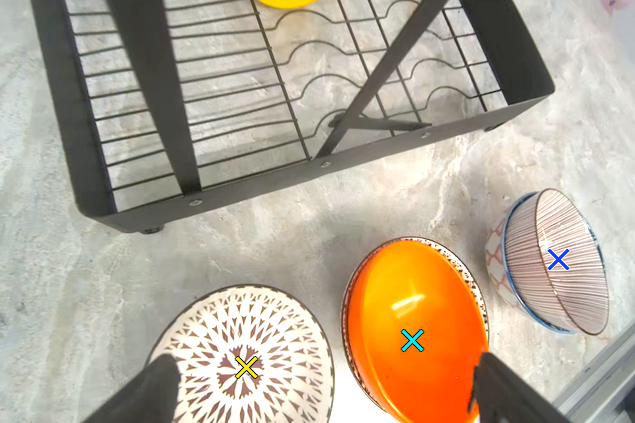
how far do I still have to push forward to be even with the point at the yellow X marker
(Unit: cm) About 8.8cm.
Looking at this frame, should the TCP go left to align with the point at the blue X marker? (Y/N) N
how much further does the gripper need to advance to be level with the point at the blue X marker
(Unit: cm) Approx. 18.0cm.
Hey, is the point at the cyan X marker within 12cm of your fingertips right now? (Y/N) N
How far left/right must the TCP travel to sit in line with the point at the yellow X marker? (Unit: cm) Looks like 5.7cm left.
